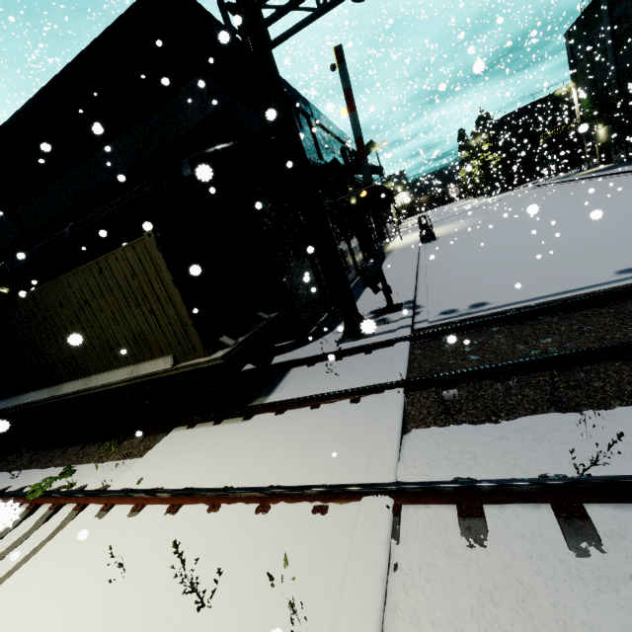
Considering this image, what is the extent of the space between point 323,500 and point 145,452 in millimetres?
5084

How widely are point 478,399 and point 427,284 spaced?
29.4 feet

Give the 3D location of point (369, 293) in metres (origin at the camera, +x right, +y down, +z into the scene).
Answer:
(2.38, -0.98, 13.98)

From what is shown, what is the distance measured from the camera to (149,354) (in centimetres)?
701

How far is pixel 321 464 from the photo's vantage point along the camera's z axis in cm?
439

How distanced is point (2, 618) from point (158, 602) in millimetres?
2277

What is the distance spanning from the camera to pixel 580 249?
34.4 ft

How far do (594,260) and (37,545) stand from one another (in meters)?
14.1

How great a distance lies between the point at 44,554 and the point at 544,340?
8.71 metres

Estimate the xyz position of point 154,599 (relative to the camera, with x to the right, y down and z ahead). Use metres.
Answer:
(-1.68, 2.96, 3.29)

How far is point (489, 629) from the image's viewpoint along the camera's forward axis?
2242mm

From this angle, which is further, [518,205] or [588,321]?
[518,205]

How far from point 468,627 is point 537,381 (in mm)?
3432

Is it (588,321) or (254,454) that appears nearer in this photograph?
(254,454)

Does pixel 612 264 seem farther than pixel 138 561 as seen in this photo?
Yes

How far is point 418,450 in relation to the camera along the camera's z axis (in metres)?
4.12

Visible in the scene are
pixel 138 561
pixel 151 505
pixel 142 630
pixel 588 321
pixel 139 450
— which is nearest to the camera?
pixel 142 630

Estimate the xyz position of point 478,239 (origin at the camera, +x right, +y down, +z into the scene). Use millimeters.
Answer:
(9904, -4666, 19266)

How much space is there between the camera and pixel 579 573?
2369mm

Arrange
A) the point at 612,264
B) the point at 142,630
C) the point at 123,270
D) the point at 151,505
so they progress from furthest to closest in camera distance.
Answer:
the point at 612,264 → the point at 123,270 → the point at 151,505 → the point at 142,630

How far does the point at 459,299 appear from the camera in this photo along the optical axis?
984cm

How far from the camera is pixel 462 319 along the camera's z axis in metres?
8.07

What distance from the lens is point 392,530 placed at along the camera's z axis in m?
3.16
